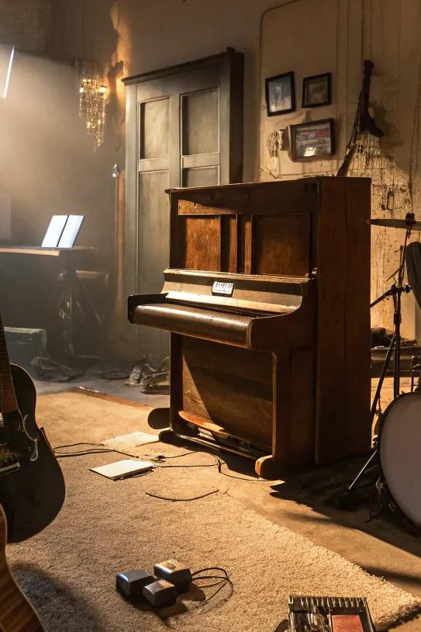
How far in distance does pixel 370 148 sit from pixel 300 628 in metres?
3.16

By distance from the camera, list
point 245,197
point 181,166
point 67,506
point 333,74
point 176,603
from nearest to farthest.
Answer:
point 176,603
point 67,506
point 245,197
point 333,74
point 181,166

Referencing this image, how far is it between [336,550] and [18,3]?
22.9 ft

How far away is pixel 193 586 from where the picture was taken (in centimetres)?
268

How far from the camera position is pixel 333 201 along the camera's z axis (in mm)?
3682

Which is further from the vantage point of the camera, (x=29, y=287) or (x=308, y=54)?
(x=29, y=287)

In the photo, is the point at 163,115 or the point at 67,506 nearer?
the point at 67,506

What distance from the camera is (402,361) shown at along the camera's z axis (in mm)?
4248

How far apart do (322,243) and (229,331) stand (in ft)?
2.04

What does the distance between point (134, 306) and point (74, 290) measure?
9.42 ft

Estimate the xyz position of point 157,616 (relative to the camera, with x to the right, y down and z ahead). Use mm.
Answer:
(-166, 938, 2496)

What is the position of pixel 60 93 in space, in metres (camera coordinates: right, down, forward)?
(-1.60, -2.36, 7.88)

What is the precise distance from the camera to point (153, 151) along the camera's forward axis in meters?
6.80

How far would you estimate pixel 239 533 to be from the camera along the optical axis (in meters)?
3.11

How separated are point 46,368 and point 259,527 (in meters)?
3.85

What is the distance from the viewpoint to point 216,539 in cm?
306

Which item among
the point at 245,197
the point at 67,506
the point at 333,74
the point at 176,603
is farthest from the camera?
the point at 333,74

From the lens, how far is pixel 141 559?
289cm

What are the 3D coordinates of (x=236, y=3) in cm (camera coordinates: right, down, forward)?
(20, -244, 570)

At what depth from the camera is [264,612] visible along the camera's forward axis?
97.5 inches

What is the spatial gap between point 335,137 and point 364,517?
2525mm

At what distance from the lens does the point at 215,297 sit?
4.06 meters
